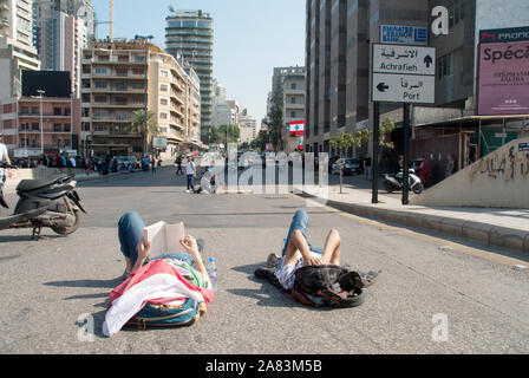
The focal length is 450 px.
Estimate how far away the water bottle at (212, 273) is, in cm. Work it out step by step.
Edge pixels: (208, 258), (216, 288)
Physical span ≈ 36.9 cm
Span in the image = √((216 − 208)² + (288 − 258)²) = 31 px
Depth = focal length × physical span ÷ span in the image = 450 × 36.9 ÷ 31 = 535.6 cm
